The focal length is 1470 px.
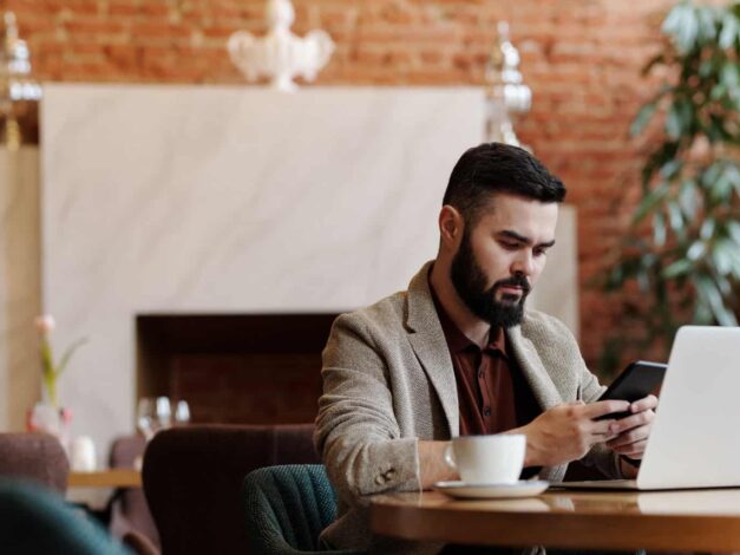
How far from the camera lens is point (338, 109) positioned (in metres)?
5.89

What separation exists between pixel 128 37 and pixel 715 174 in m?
2.62

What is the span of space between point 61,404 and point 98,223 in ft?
2.37

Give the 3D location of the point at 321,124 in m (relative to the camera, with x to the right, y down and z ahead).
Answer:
(-0.19, -0.61, 5.88)

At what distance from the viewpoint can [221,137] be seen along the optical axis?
5851 mm

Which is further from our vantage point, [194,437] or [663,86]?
[663,86]

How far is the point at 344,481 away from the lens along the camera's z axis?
1.95m

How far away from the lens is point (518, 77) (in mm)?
6310

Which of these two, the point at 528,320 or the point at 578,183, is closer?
the point at 528,320

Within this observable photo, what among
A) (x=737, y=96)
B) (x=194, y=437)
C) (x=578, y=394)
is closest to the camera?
(x=578, y=394)

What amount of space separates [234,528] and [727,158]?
356cm

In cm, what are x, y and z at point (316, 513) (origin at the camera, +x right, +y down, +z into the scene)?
(-8, 35, 220)

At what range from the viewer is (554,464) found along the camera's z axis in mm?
1859

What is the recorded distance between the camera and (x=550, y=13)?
6741 mm

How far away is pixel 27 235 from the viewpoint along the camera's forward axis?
19.7 ft

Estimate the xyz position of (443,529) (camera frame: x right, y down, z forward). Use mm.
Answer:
(76, 261, 1526)

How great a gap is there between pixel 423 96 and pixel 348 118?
32 cm

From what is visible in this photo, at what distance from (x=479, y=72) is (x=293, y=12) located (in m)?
0.88

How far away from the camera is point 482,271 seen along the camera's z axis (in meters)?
2.22

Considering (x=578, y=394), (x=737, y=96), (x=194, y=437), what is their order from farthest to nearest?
(x=737, y=96), (x=194, y=437), (x=578, y=394)

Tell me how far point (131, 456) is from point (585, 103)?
2747mm

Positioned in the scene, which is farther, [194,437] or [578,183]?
[578,183]

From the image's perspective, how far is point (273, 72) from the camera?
606 centimetres
